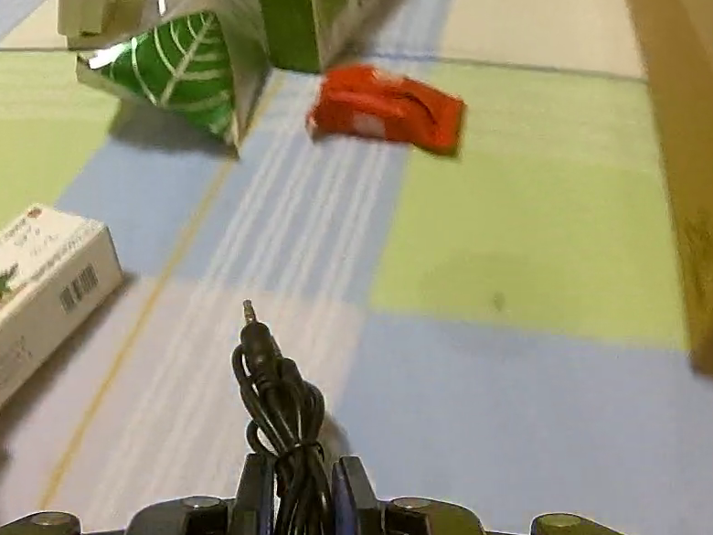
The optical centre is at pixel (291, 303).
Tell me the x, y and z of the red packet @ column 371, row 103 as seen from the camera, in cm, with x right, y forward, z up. [2.9, 28.2, 8.8]
